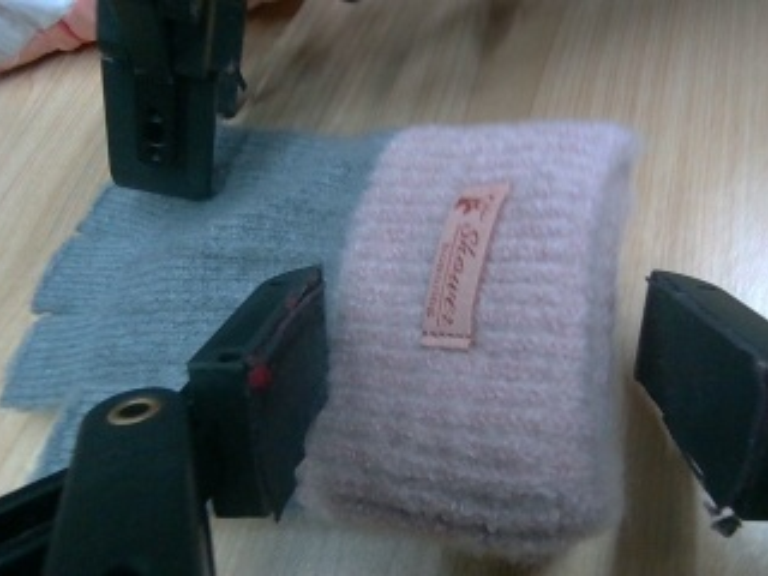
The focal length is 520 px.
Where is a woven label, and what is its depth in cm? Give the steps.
Position in the image: (459, 260)
Opposite edges: (442, 347), (480, 188)
Apparent size = sqrt((480 - 442)^2 + (347 - 188)^2) = 163 px
True size ≈ 3.5 cm
Depth = focal length * true size / apparent size = 520 * 3.5 / 163 = 11.2 cm
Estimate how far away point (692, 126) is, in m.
0.132
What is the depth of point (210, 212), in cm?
15.3
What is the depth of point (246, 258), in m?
0.141
